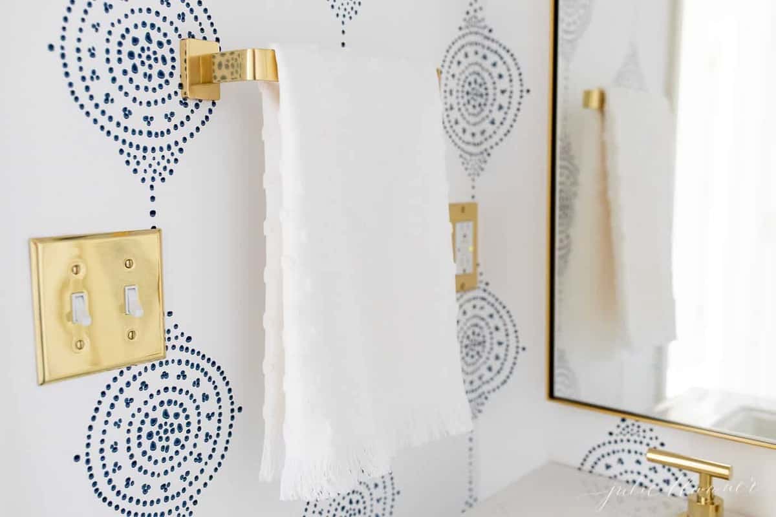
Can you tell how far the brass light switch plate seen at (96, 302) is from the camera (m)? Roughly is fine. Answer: 0.85 meters
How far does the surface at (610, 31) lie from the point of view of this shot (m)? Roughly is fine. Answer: 1.18 meters
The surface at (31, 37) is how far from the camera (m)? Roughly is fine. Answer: 0.80 meters
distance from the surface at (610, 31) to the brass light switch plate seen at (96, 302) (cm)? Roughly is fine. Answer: 64 centimeters
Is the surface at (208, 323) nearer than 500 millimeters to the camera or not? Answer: no
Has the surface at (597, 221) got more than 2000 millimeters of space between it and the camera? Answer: no
